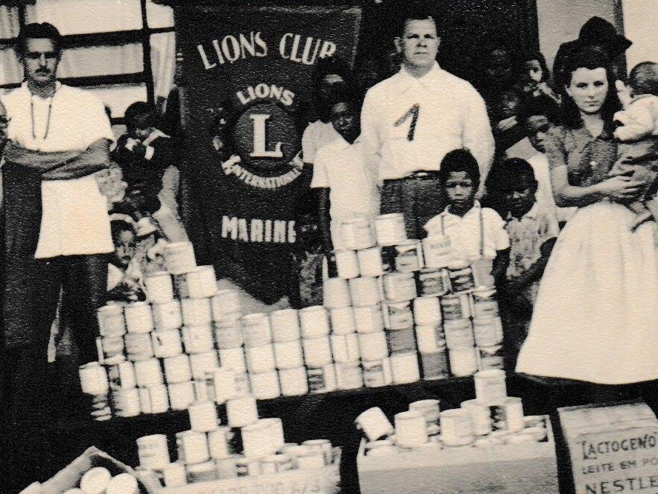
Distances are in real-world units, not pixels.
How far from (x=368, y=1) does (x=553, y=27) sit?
140 centimetres

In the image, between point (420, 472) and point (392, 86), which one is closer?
point (420, 472)

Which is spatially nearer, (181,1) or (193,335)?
(193,335)

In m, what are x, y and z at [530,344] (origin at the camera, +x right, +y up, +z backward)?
(0.99, -0.48, -5.57)

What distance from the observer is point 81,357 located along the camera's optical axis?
649cm

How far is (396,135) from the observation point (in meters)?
6.38

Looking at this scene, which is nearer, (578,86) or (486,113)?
(578,86)

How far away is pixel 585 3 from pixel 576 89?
279cm

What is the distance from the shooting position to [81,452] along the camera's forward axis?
610 centimetres

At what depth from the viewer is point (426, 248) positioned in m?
5.99

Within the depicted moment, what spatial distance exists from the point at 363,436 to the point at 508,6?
3711 millimetres

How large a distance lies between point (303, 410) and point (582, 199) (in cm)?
186

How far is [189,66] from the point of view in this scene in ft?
24.3

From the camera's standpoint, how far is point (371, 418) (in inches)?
221

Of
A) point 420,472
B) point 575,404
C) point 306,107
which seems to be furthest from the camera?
point 306,107

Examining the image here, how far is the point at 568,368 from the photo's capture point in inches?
216

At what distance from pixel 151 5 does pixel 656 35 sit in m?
3.44

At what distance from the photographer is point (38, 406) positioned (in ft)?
19.1

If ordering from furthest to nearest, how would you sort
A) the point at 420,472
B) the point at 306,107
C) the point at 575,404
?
the point at 306,107 → the point at 575,404 → the point at 420,472

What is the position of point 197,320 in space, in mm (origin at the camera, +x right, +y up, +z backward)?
(-698, -388, -5948)

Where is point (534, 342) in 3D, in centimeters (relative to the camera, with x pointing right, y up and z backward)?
(101, -47, -557)

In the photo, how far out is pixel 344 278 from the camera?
6016 mm

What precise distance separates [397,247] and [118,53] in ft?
9.85
